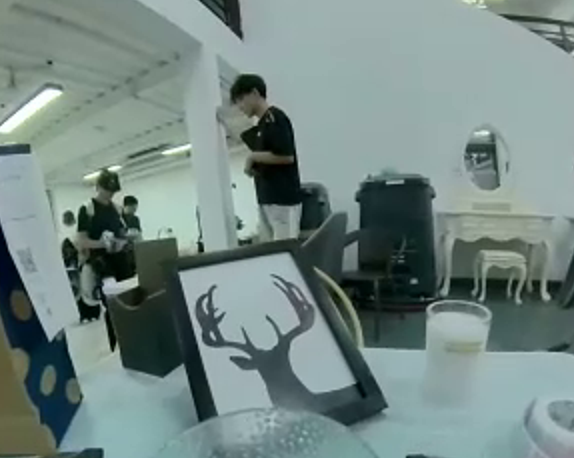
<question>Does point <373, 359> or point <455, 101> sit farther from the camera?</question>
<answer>Point <455, 101> is farther.</answer>
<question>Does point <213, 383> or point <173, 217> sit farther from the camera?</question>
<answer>Point <173, 217> is farther.</answer>
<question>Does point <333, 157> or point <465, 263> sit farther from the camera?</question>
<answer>Point <333, 157> is farther.</answer>
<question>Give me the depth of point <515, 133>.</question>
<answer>Looks like 2.46 m.</answer>
